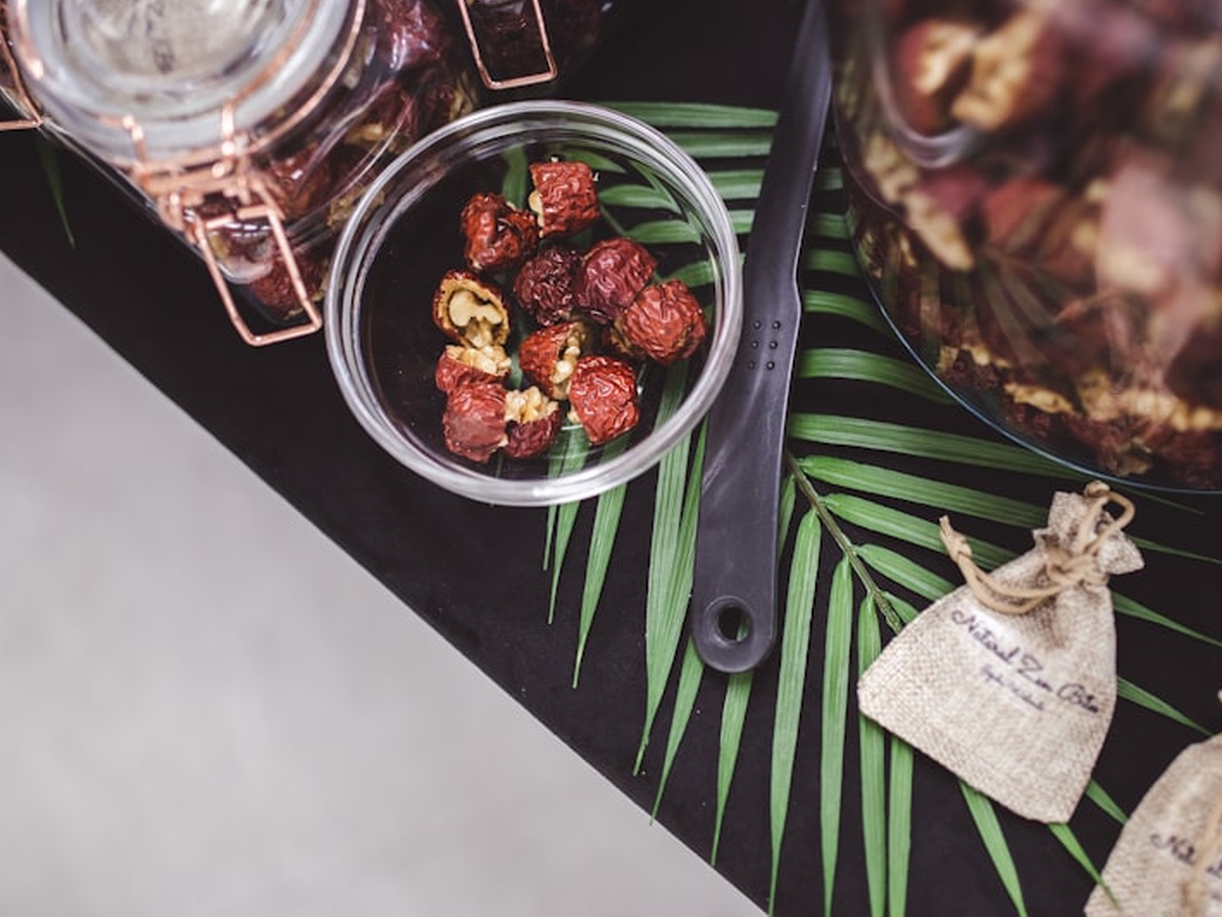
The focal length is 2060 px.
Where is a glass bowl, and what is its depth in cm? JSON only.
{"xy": [431, 249], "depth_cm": 58.0}
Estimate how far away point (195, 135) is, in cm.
48.8
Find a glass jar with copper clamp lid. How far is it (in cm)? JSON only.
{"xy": [228, 57], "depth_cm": 48.6}
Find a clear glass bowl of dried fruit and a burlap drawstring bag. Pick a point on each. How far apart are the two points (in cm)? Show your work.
Clear glass bowl of dried fruit: pixel (535, 302), depth ≈ 56.5 cm
Burlap drawstring bag: pixel (1016, 662), depth ≈ 53.0 cm
Gap in the image plane ≈ 15.8 cm
Depth gap = 56.5 - 53.0 = 3.5 cm
Total distance = √(gap in the image plane² + depth gap²) = √(15.8² + 3.5²) = 16.2 cm
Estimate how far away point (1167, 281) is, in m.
0.445
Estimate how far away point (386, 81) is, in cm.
53.2
